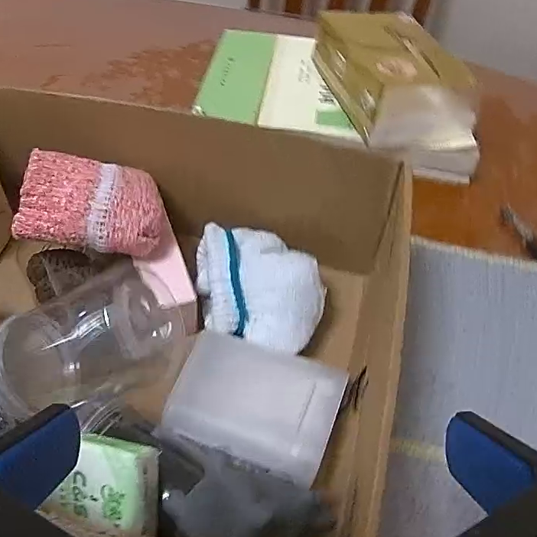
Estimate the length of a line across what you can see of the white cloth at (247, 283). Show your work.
True size ≈ 7.5 cm
Edges: (197, 267), (323, 308)
Apparent size = √((323 - 197)² + (308 - 267)²) = 133 px
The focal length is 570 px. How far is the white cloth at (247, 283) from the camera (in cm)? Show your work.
Distance = focal length · true size / apparent size = 570 · 7.5 / 133 = 32.1 cm
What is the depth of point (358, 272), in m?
0.37
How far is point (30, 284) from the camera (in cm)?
35.6
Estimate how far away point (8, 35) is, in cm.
54.8
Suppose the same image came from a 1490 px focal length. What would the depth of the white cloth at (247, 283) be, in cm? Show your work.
Distance = focal length · true size / apparent size = 1490 · 7.5 / 133 = 84.0 cm
